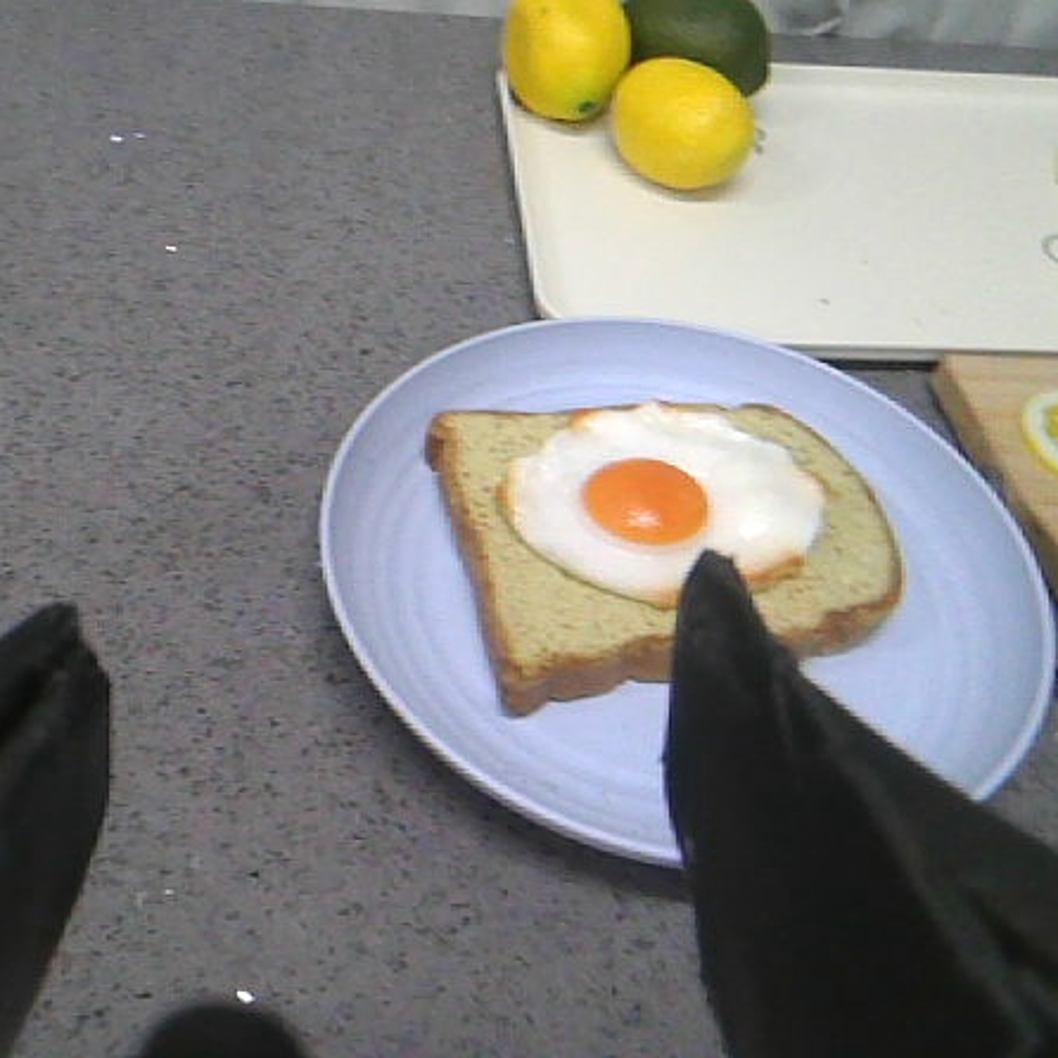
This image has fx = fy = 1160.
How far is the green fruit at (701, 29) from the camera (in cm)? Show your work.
Real span ≈ 7.8 cm
Endpoints: (624, 7), (767, 48)
Span in the image = √((767 − 624)² + (48 − 7)²) = 149 px
Depth = focal length × real span ÷ span in the image = 1160 × 7.8 ÷ 149 = 60.7 cm
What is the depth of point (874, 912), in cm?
7.9
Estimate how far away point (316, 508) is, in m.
0.409
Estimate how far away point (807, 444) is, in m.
0.412
